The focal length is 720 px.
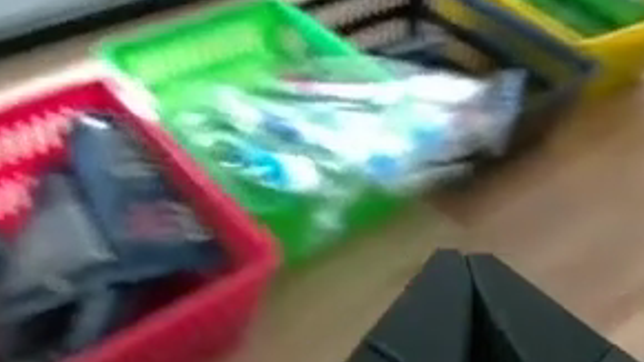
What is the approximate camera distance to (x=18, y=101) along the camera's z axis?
339 mm

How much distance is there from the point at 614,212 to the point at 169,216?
0.238 meters

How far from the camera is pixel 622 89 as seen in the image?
0.478 meters

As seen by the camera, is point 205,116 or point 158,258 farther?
point 205,116

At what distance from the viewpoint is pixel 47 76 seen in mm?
458

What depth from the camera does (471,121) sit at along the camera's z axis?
11.78 inches

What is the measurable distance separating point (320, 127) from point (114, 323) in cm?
11.8

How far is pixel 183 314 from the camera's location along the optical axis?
254mm

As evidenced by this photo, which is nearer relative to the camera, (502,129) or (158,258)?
(158,258)

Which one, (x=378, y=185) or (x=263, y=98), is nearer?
(x=378, y=185)

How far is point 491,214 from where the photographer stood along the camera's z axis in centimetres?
38.2

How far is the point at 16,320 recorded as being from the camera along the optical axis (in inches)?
10.97

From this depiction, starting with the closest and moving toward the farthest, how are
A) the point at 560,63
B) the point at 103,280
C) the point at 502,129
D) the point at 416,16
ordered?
the point at 103,280 → the point at 502,129 → the point at 560,63 → the point at 416,16

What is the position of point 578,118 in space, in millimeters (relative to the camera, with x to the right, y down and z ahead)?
(165, -40, 449)

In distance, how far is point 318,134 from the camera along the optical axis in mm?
317

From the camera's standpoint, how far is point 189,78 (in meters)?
0.407

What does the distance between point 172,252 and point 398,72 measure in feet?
0.474

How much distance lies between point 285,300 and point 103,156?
102mm

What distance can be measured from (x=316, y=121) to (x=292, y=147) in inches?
0.93

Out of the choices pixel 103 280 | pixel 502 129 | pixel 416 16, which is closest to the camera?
pixel 103 280

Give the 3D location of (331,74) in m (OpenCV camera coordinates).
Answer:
(0.006, -0.057, 0.386)

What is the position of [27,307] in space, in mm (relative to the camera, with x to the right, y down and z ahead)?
(-109, 47, 281)
